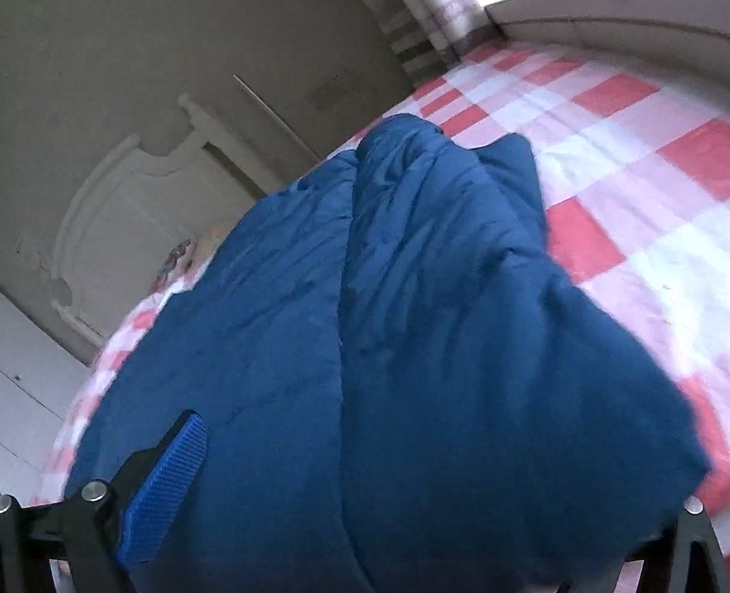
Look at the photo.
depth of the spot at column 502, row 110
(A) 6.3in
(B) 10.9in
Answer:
B
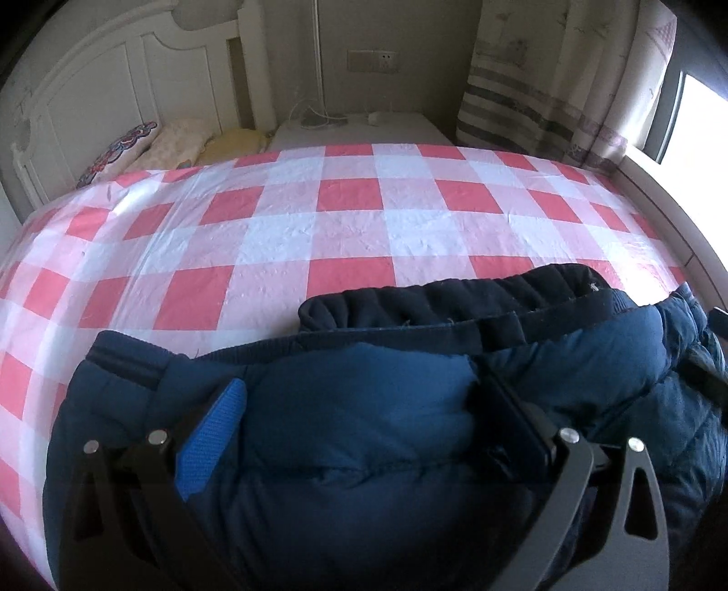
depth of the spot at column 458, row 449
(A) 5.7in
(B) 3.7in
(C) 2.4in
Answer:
B
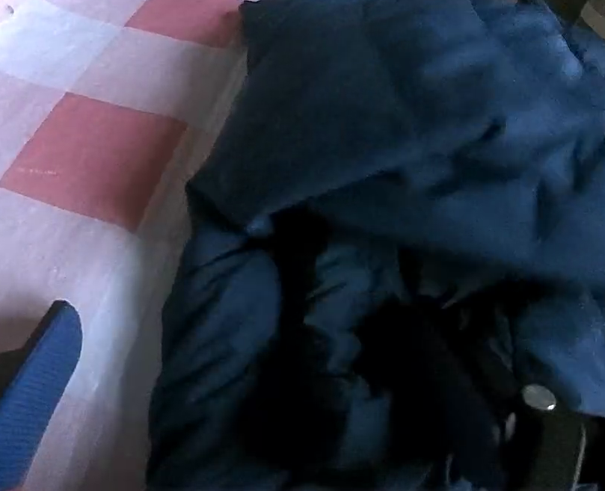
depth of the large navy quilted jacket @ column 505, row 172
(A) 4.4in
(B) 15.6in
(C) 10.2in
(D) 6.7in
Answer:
A
